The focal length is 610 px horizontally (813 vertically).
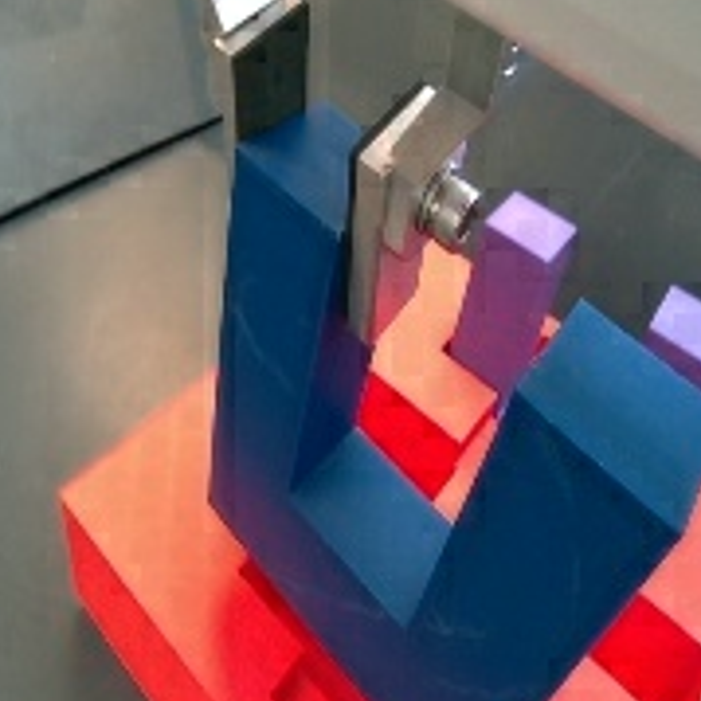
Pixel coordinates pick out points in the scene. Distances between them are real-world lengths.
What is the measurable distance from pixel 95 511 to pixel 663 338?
213 mm

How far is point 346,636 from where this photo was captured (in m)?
0.16

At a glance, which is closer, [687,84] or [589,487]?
[687,84]

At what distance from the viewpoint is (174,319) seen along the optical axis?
1.183 feet

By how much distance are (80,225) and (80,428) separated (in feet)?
0.48

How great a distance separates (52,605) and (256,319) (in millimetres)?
164

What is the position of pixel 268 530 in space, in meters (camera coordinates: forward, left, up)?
(0.172, 0.024, -0.039)

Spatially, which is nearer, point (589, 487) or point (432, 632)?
point (589, 487)

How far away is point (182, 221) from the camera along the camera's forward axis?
42.2 centimetres

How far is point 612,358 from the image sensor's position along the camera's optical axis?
0.396 feet

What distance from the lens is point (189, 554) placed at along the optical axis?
0.21m

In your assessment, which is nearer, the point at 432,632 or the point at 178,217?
the point at 432,632

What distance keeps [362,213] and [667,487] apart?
63 millimetres

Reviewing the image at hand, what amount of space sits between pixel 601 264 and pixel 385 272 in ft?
0.98

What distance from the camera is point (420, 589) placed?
15.3 centimetres

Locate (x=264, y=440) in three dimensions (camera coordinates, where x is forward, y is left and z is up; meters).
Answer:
(0.160, 0.023, -0.018)

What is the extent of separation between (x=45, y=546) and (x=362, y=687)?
166 millimetres

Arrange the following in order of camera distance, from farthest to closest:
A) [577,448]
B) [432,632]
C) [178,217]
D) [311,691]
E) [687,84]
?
[178,217] > [311,691] > [432,632] > [577,448] > [687,84]

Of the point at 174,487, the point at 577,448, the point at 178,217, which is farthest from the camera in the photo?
the point at 178,217

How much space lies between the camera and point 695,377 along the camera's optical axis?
0.23 metres

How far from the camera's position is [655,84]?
7.0 cm

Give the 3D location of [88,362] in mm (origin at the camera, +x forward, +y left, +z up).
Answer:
(327, 146, -5)

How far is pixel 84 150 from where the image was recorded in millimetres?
427
